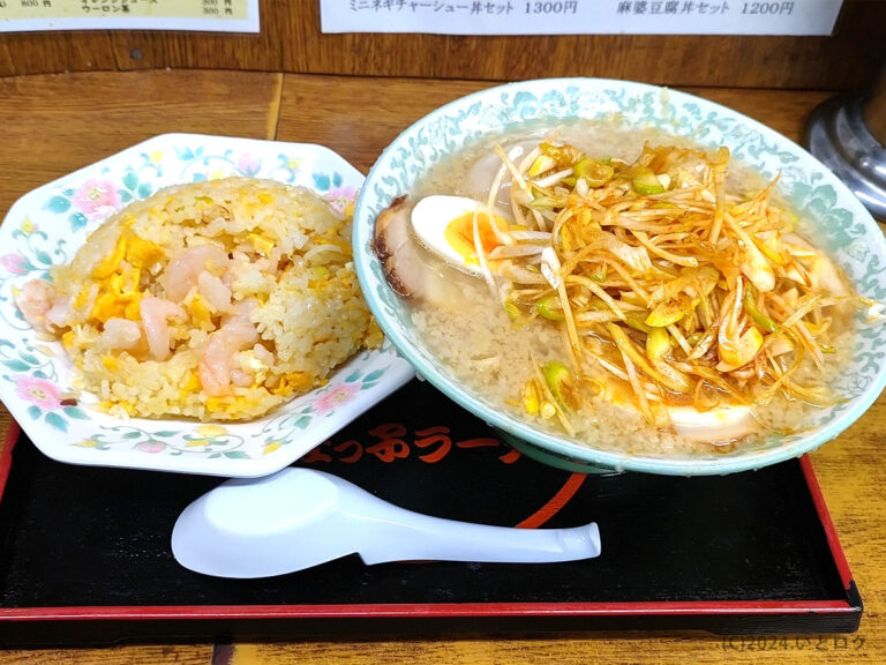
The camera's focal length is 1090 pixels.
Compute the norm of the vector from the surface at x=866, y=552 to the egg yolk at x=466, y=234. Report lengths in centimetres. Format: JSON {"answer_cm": 21.3}
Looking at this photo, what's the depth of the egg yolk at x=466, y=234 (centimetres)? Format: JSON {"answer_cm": 45.0}
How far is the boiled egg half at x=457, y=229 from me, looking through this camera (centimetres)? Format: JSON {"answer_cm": 45.0}
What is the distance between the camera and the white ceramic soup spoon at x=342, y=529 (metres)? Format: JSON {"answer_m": 0.420}
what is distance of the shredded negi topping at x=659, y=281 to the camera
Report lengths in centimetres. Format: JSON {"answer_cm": 41.6}
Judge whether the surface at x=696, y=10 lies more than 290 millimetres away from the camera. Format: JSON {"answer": true}
